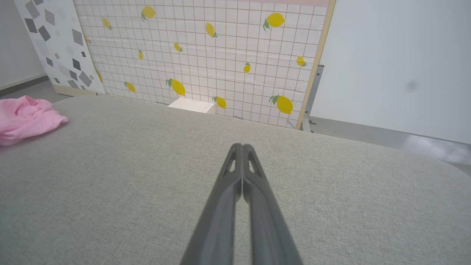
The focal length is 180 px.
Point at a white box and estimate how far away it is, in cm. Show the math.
Position in the image: (187, 104)
Opposite edges: (173, 101), (214, 109)
Size in the image = √((214 - 173)² + (109 - 101)²) = 42 px
Real size ≈ 23.1 cm
Distance from the camera = focal length · real size / size in the image = 180 · 23.1 / 42 = 99.0 cm
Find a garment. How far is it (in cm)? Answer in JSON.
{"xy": [35, 111], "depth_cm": 37.0}
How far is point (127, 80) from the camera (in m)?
1.091
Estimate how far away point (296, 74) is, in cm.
80.3
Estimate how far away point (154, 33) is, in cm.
88.4
